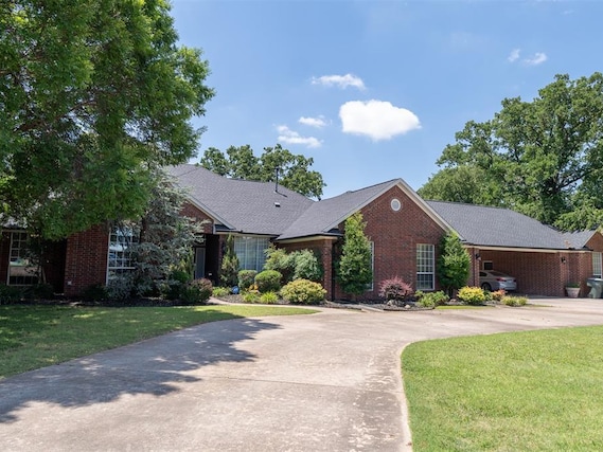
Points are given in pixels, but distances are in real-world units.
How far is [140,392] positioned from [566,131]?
41569mm

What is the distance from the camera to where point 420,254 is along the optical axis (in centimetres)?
2222

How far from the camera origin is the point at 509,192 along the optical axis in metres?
41.7

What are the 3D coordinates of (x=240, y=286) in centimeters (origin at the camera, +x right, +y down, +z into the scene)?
(-273, 269, 2000)

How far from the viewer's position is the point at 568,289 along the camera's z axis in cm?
2790

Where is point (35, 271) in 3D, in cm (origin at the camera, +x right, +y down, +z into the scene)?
(-1065, 183, 1824)

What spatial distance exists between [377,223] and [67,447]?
17.8 m

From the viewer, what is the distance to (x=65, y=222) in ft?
38.8

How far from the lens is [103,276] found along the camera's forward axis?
18100mm

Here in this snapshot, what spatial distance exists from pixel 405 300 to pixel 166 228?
1043 centimetres

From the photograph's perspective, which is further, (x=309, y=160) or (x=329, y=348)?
(x=309, y=160)

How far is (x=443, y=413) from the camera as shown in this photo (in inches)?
205

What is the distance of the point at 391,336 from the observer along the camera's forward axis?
437 inches

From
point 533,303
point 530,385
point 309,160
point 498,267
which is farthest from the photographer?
point 309,160

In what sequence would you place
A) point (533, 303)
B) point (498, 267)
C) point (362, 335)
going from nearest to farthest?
point (362, 335)
point (533, 303)
point (498, 267)

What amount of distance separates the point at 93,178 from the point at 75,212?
154 centimetres

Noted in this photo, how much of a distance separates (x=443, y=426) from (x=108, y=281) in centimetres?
1587

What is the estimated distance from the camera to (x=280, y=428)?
4.79 meters

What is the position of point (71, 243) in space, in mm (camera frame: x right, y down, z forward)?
(-8930, 702, 17644)

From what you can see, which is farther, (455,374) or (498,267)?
(498,267)

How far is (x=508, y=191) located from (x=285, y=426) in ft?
139

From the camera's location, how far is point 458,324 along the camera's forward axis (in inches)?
538

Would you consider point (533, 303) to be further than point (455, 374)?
Yes
